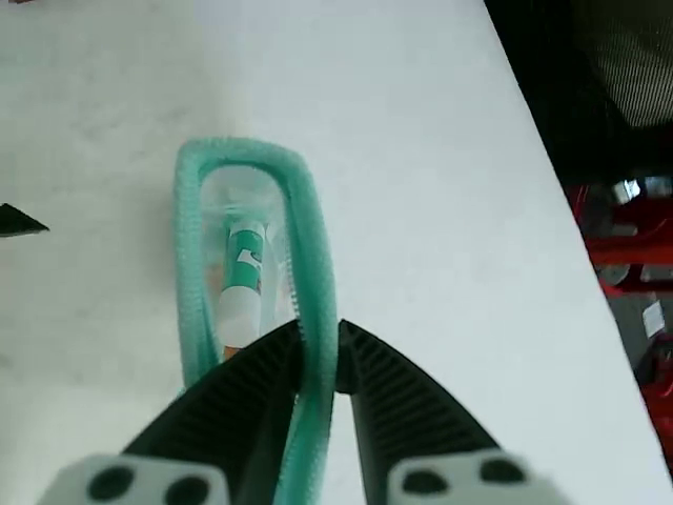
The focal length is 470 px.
Operator: Does pixel (370, 119) lie beyond 9in of the camera? Return a boolean.
Robot: true
Operator: Does pixel (43, 164) lie beyond 4in of the camera? Return a boolean.
Robot: true
Operator: Does pixel (466, 472) lie beyond 2in of the camera? Return a boolean.
Robot: true
Operator: Does pixel (236, 449) lie beyond 5in of the camera? Return a boolean.
Robot: false
Operator: Does pixel (454, 276) lie beyond 30in of the camera? Return a boolean.
Robot: false
Operator: Does pixel (40, 244) lie beyond 20in of the camera? Return a boolean.
Robot: false
